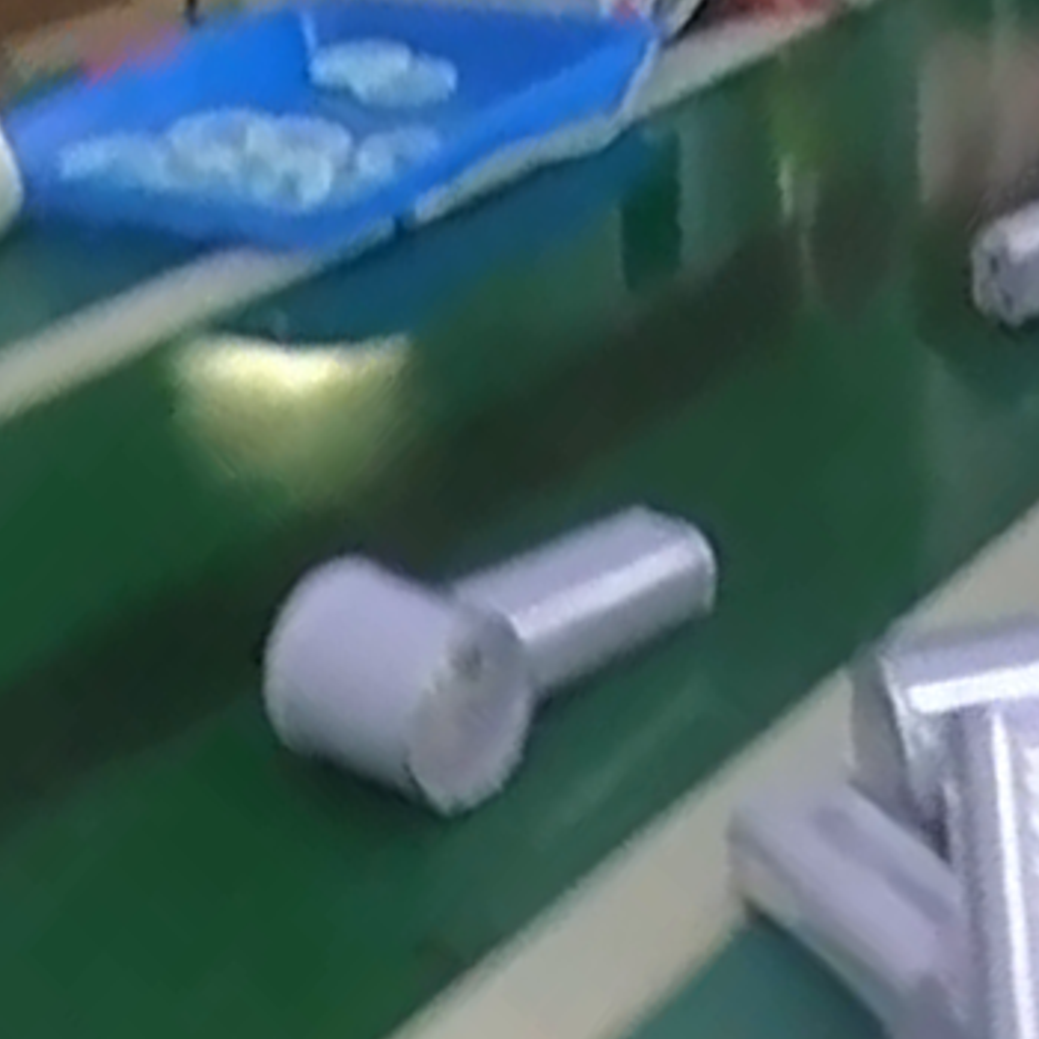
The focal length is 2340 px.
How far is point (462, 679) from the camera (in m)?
0.68
